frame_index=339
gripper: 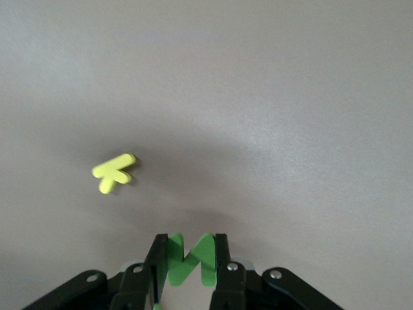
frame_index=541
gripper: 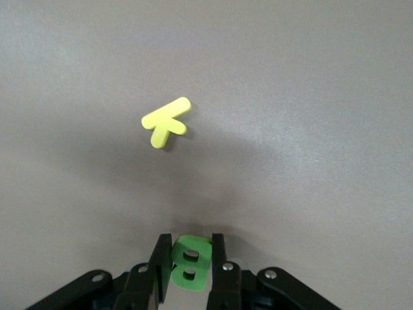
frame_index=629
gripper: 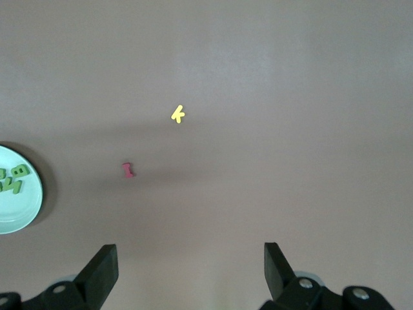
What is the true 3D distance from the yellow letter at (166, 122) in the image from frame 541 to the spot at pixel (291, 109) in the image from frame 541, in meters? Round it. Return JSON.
{"estimate_m": 0.08}
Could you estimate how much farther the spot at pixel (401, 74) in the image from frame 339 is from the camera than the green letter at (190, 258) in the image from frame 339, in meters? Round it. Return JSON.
{"estimate_m": 0.04}
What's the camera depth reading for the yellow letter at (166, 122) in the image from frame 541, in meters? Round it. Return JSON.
{"estimate_m": 0.16}
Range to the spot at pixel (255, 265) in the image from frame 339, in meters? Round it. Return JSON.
{"estimate_m": 0.20}
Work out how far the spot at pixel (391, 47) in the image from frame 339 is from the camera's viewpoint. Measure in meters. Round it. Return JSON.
{"estimate_m": 0.19}
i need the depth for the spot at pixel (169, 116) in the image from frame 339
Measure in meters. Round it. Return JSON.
{"estimate_m": 0.20}
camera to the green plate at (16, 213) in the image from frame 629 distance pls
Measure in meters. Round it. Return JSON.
{"estimate_m": 0.55}
